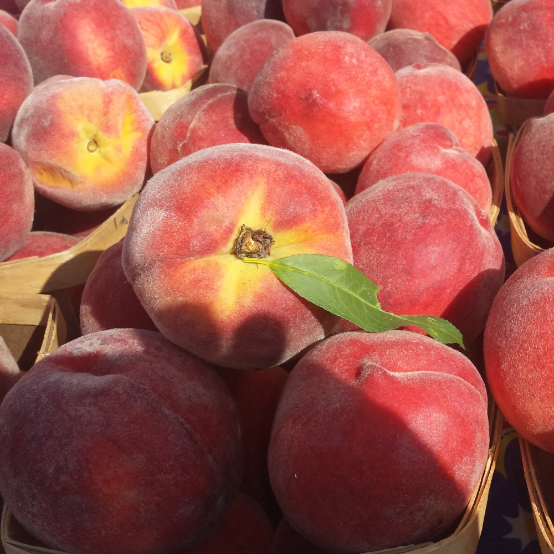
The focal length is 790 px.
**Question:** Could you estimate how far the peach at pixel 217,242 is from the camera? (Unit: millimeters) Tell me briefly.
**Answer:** Estimated at 257 mm.

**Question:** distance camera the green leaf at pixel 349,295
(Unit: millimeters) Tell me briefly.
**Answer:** 258 mm from the camera.

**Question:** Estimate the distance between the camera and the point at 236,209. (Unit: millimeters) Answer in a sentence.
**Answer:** It's roughly 258 mm from the lens.

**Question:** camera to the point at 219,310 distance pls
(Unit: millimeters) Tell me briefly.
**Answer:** Roughly 258 mm from the viewpoint.

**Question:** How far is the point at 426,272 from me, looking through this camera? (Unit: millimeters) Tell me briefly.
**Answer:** Approximately 294 mm.

